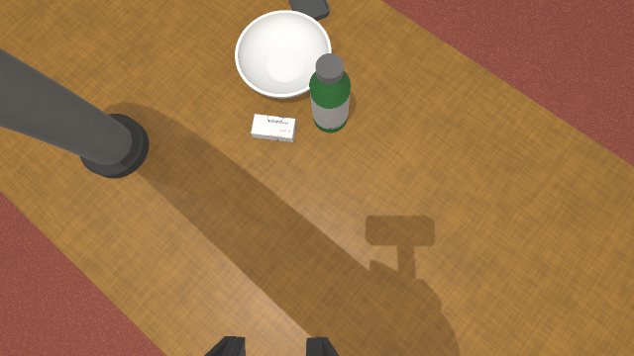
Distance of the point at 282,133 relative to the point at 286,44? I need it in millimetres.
approximately 144 mm
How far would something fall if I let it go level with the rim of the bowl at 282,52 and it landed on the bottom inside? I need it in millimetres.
approximately 33 mm
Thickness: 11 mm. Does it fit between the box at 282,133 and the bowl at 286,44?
yes
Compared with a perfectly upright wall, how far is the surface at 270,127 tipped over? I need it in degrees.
approximately 90 deg
